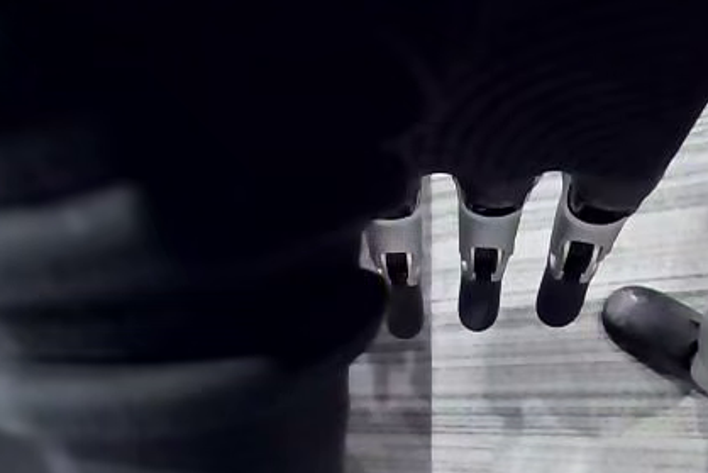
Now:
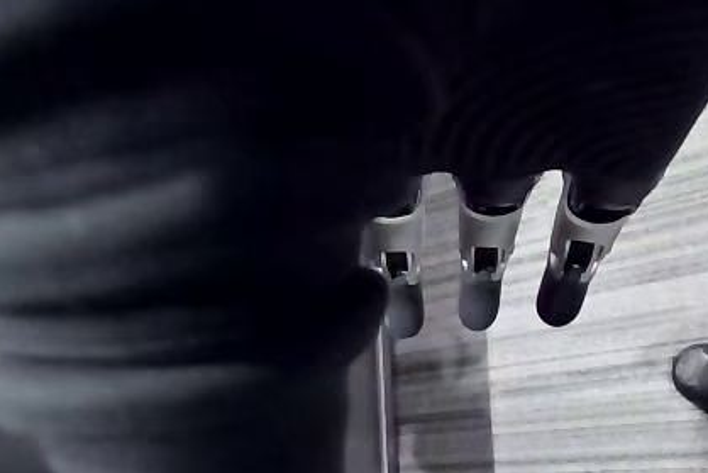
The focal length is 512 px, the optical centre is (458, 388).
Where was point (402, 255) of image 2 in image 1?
on the gripper
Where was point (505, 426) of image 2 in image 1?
[445, 360]
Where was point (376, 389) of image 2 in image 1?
hidden
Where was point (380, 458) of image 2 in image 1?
hidden
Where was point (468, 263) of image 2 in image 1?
on the gripper
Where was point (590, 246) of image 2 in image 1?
on the gripper
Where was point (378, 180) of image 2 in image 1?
on the gripper
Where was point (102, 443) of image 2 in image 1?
on the gripper
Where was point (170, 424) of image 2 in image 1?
on the gripper
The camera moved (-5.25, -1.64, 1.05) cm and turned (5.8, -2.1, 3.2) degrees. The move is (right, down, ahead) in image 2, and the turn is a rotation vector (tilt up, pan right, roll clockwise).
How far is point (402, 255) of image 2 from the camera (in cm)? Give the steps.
In image 1: it moves with the camera, so can't triangulate
Estimated depth: about 15.1 cm
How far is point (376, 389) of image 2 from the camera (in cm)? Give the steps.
In image 1: hidden, so can't triangulate
Estimated depth: about 45.2 cm
